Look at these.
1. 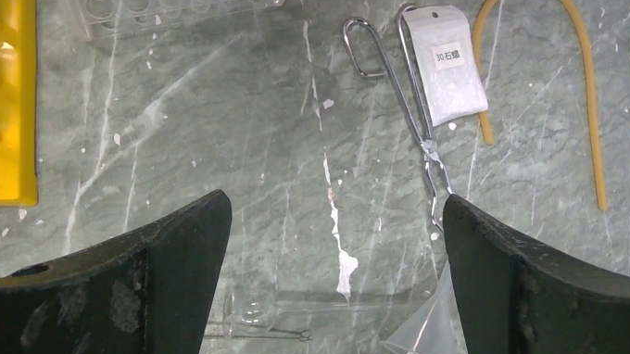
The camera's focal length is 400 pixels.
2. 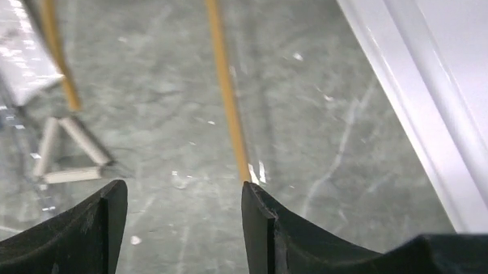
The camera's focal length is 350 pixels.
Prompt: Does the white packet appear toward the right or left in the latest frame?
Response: left

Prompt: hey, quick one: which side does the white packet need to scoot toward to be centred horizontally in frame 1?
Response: left

